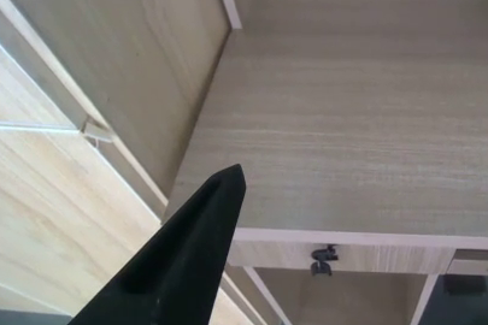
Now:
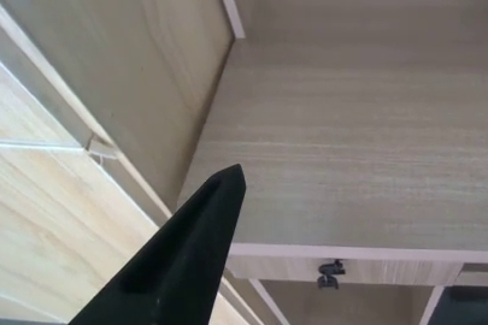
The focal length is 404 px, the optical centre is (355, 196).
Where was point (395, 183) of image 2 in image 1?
[388, 170]
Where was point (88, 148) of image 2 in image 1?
[83, 131]
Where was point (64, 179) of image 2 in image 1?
[61, 163]
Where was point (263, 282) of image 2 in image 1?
[257, 270]
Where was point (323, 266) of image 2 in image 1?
[316, 252]
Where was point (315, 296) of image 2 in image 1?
[309, 286]
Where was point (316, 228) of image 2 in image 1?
[309, 213]
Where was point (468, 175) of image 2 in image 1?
[459, 162]
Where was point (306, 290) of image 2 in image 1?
[301, 280]
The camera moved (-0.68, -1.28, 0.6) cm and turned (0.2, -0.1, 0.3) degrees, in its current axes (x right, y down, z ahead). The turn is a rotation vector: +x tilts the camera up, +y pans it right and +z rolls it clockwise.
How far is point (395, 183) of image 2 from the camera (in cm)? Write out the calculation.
In image 1: (388, 170)
Lens distortion: small
Without the rotation = (388, 170) rotated by (-0.2, 0.1, -0.3) degrees = (389, 171)
Parallax in y = 171 - 183 = -12 px
Pixels from centre = 171 - 196 = -25 px
Depth = (focal length * move down - pixels from centre * move ahead) / parallax = (404 * (-1.28) - (-25) * 0.6) / (-12) = (-517.12 - (-15)) / (-12) = -502.12 / (-12) = 41.8 cm
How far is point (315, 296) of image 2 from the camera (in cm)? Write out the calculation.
In image 1: (309, 286)
Lens distortion: small
Without the rotation = (309, 286) rotated by (-0.2, 0.1, -0.3) degrees = (310, 288)
Parallax in y = 288 - 296 = -8 px, too small to triangulate
Estimated depth: about 91.5 cm
